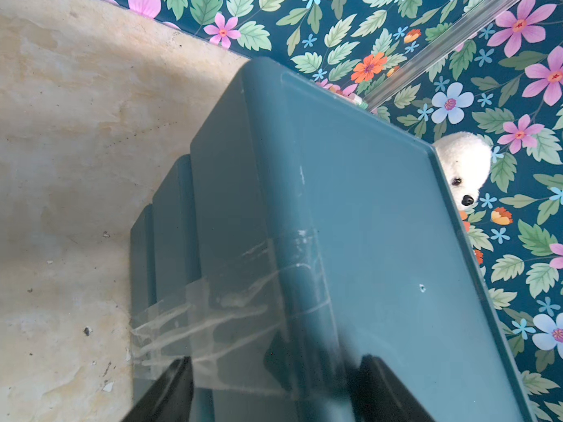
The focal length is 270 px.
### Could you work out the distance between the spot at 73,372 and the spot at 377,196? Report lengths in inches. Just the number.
10

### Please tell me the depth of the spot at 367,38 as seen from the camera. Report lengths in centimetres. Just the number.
58

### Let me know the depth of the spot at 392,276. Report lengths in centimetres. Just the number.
13

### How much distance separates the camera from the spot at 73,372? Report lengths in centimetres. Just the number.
21

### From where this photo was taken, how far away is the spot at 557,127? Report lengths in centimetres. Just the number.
53

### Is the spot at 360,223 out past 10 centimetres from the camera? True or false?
true

